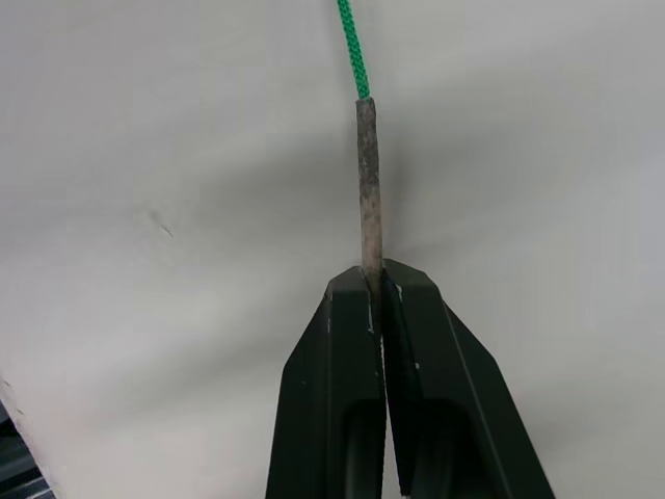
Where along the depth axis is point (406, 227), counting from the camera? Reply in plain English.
Close to 101 mm.
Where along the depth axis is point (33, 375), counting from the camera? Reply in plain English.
Close to 102 mm.
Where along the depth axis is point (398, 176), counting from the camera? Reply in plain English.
Close to 99 mm.
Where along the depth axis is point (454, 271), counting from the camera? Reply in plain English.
Close to 106 mm.
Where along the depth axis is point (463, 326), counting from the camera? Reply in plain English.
Close to 71 mm.
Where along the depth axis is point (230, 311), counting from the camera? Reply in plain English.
Close to 105 mm.
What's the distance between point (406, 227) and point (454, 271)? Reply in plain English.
Looks like 18 mm.
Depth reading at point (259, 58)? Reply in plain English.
The depth is 95 mm.
